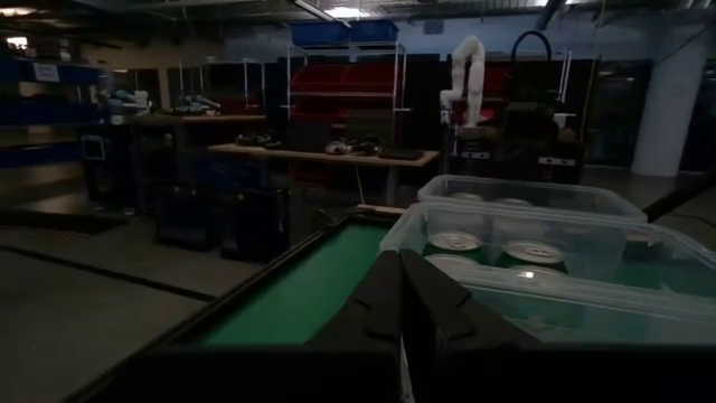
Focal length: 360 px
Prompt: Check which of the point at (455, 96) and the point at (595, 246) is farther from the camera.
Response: The point at (455, 96).

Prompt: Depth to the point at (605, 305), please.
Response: 0.7ft.

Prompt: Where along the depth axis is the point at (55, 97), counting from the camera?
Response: 12.9ft.

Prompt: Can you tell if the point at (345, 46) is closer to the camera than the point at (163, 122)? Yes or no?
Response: No.

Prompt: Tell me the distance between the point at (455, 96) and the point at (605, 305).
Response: 8.8ft.

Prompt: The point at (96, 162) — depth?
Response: 11.4ft.

